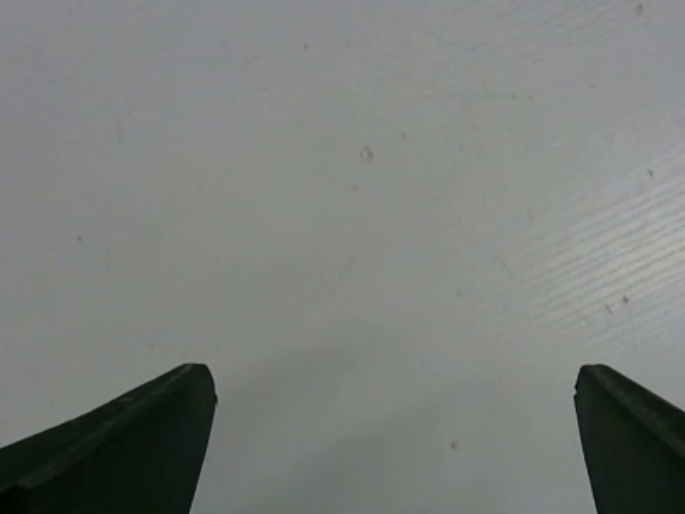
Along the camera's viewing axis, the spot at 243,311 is 29.5 centimetres out.
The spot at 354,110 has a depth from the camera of 29.8 centimetres.
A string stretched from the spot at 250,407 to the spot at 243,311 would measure 4.1 centimetres.
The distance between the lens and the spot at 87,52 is 32.8 centimetres.
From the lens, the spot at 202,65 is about 31.6 centimetres away.
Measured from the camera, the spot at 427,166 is 28.7 centimetres away.
